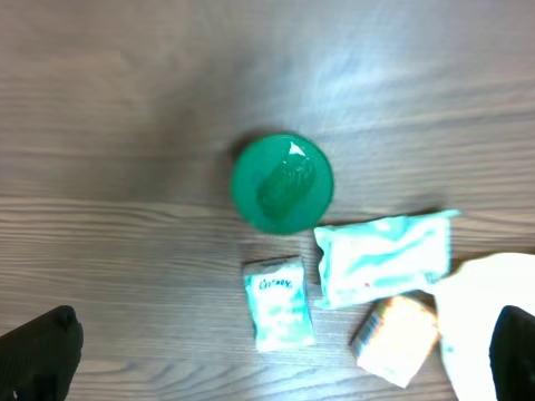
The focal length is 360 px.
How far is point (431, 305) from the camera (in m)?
0.323
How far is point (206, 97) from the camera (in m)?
0.294
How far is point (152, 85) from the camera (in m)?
0.292
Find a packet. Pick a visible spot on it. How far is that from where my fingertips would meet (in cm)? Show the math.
Where the fingertips would meet: pixel (260, 329), depth ≈ 9.5 cm
Packet: pixel (274, 277), depth ≈ 29.9 cm
Forward = object depth - fingertip depth = 29.9 - 9.5 = 20.4 cm
Right of the fingertips ≈ 1.0 cm
Down from the fingertips ≈ 2.9 cm
Straight-line distance = sqrt(forward^2 + right^2 + down^2) = sqrt(20.4^2 + 1.0^2 + 2.9^2) = 20.6 cm
